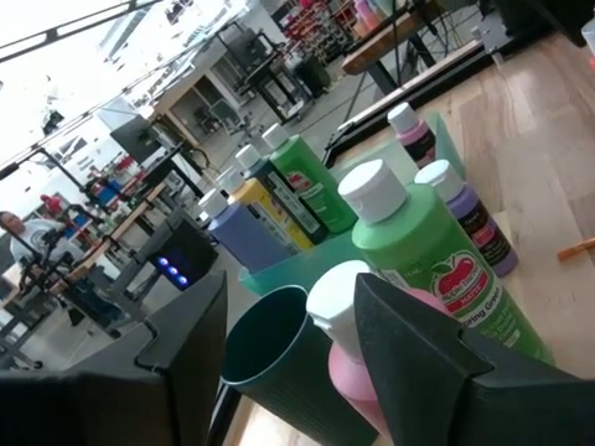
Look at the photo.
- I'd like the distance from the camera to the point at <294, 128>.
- 182.1 inches.
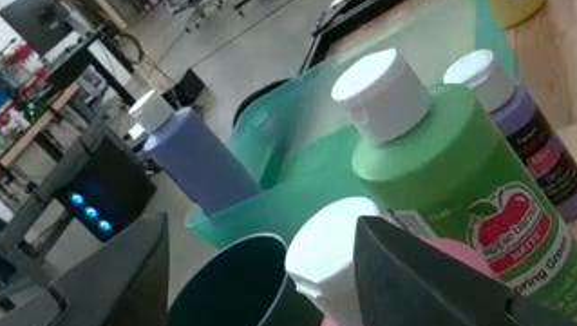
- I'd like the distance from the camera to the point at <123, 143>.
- 138.1 inches.
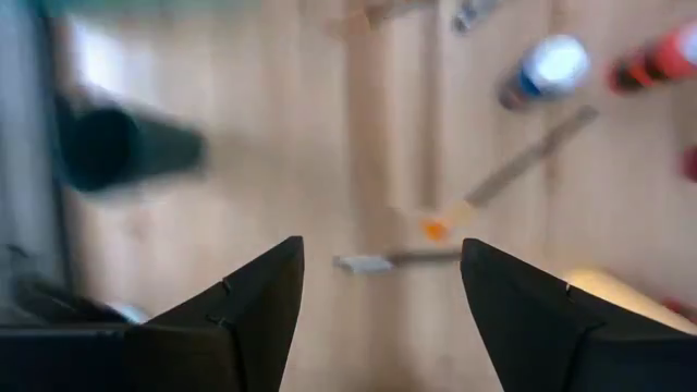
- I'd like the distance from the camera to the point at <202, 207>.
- 14.7 inches.
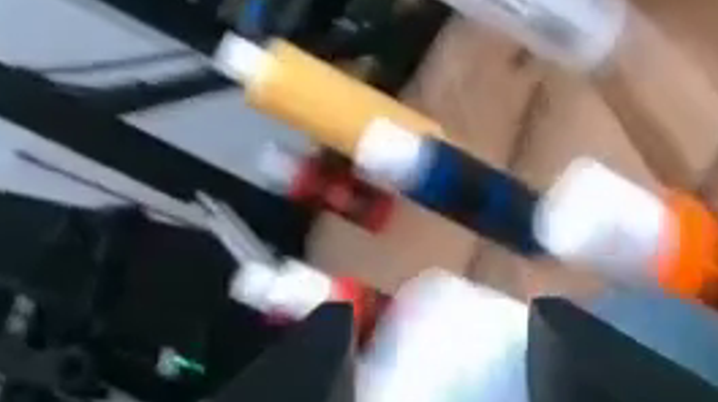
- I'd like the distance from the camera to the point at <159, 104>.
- 30.1 inches.
